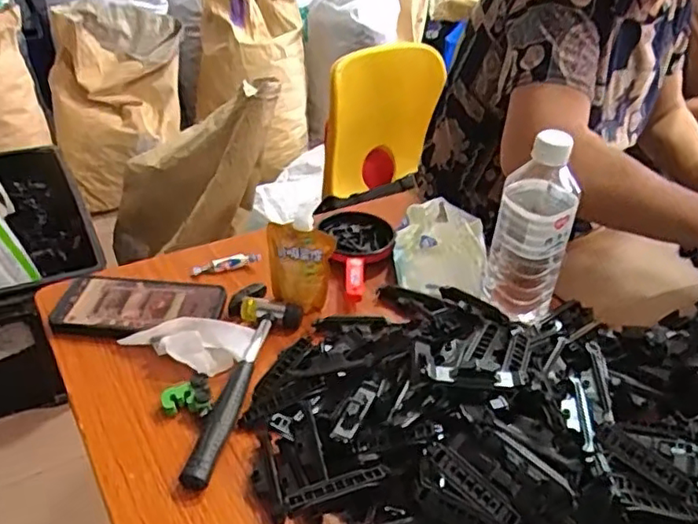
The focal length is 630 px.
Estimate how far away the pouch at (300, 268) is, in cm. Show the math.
Opposite edges: (304, 231), (304, 314)
Physical span across the view ~ 8.5 cm
Span in the image = 314 - 231 = 83 px
Distance = focal length * physical span / span in the image = 630 * 8.5 / 83 = 64.5 cm
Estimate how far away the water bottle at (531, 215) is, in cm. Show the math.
Opposite edges: (557, 129), (510, 318)
Physical span across the view ~ 18.7 cm
Span in the image = sqrt((557 - 510)**2 + (318 - 129)**2) = 195 px
Distance = focal length * physical span / span in the image = 630 * 18.7 / 195 = 60.4 cm
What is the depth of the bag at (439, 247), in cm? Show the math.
Opposite edges: (437, 197), (437, 294)
Physical span across the view ~ 10.9 cm
Span in the image = 294 - 197 = 97 px
Distance = focal length * physical span / span in the image = 630 * 10.9 / 97 = 70.8 cm
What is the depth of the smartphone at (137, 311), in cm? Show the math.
Opposite edges: (57, 303), (221, 315)
Physical span across the view ~ 16.6 cm
Span in the image = sqrt((221 - 57)**2 + (315 - 303)**2) = 164 px
Distance = focal length * physical span / span in the image = 630 * 16.6 / 164 = 63.8 cm
